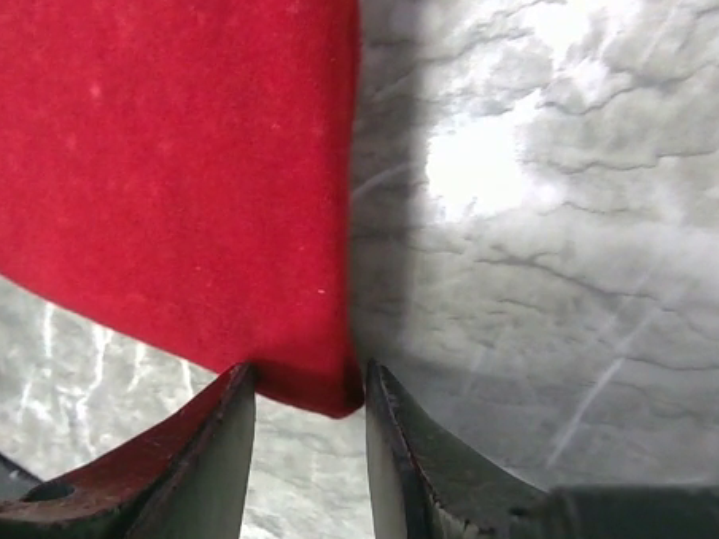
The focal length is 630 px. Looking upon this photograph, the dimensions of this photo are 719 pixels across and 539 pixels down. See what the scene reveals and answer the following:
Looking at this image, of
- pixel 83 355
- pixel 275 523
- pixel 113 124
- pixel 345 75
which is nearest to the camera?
pixel 345 75

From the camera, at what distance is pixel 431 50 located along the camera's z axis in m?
0.115

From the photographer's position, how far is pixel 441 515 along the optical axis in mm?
63

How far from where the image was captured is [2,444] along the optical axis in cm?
29.7

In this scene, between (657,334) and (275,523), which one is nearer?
(657,334)

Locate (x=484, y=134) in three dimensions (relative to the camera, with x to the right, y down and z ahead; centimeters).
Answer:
(2.2, -2.4, 11.6)

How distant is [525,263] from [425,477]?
54mm

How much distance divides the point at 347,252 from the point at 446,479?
0.066 meters

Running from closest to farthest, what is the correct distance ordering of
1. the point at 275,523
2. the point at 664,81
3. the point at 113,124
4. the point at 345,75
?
the point at 664,81, the point at 345,75, the point at 113,124, the point at 275,523

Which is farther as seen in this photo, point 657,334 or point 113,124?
point 113,124

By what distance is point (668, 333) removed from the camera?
111 mm

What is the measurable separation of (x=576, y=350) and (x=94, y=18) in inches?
4.78

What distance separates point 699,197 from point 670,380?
0.034 m

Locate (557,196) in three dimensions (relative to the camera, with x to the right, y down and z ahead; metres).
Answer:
(0.035, -0.013, 0.113)

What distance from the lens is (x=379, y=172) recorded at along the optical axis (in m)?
0.130

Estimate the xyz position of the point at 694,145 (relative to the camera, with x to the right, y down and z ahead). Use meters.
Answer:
(0.051, -0.019, 0.099)

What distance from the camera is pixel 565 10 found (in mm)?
102

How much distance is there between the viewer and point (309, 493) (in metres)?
0.180

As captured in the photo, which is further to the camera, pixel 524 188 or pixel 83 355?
pixel 83 355

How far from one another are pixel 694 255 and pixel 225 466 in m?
0.088

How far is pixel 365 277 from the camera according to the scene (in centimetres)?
14.1

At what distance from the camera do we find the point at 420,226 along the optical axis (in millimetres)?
129
